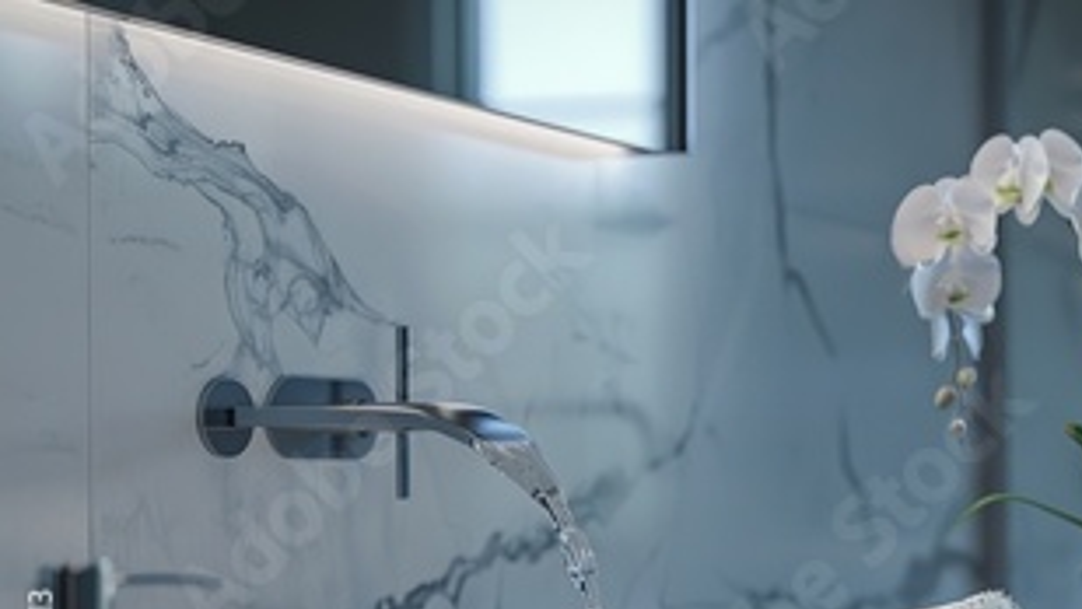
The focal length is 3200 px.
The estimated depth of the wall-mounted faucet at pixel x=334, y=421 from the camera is 1.55 m.
